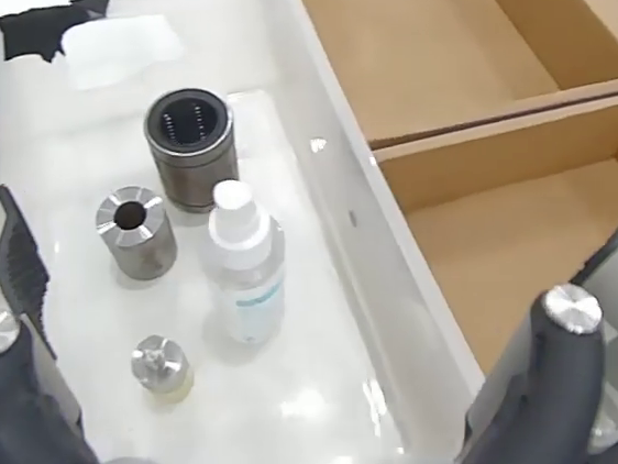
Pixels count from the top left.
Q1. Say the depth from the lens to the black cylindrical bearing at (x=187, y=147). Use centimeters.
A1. It's 29.5 cm away.

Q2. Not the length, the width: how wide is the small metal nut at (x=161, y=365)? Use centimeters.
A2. I'd put it at 3.7 cm.

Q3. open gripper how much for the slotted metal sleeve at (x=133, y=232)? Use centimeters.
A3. It measures about 3.5 cm.

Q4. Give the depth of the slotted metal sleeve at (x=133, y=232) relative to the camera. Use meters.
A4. Approximately 0.287 m.

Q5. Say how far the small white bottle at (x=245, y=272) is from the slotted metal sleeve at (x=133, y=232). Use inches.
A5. Estimated: 3.6 in.

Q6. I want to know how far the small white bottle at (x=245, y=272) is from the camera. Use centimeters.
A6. It's 22.6 cm away.

